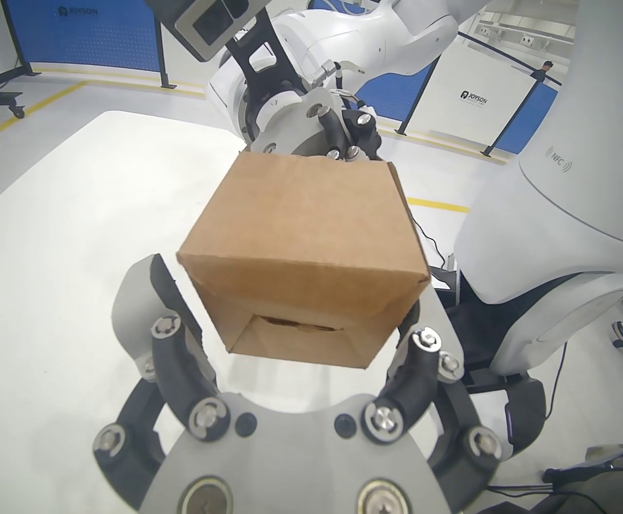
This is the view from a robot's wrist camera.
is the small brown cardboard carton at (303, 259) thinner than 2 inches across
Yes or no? No
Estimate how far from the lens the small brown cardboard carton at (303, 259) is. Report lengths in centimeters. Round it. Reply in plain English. The small brown cardboard carton at (303, 259) lies at roughly 8 centimeters from the camera.
